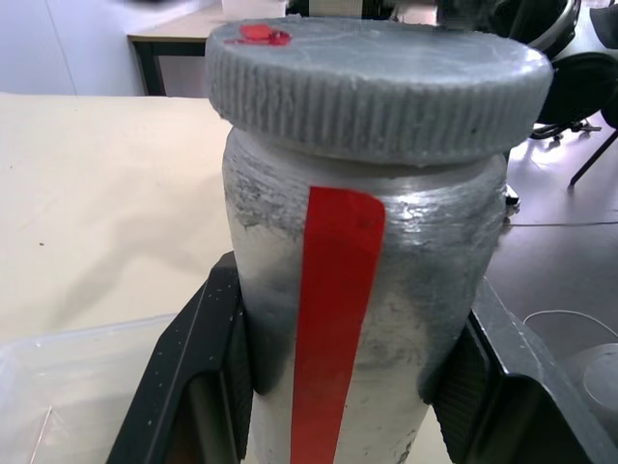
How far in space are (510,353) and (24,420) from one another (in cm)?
24.7

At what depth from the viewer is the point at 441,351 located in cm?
6.5

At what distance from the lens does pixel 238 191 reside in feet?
0.194

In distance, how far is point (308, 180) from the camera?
53 millimetres

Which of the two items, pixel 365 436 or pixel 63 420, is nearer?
pixel 365 436

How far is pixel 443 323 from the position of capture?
0.199 ft

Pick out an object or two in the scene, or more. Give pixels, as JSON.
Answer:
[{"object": "grey lid", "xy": [377, 92]}]

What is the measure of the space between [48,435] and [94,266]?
0.145 m

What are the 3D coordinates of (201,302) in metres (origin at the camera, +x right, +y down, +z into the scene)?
(-0.020, 0.013, 0.069)

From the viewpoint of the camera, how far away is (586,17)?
0.895 feet

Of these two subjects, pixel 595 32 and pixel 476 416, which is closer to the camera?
pixel 476 416

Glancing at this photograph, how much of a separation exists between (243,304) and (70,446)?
7.42 inches

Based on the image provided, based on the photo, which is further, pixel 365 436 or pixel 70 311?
pixel 70 311

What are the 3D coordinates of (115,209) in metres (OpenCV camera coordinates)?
(-0.195, -0.024, 0.380)

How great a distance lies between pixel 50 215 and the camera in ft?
1.228

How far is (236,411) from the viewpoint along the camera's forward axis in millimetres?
65

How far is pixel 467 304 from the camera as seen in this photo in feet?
0.204
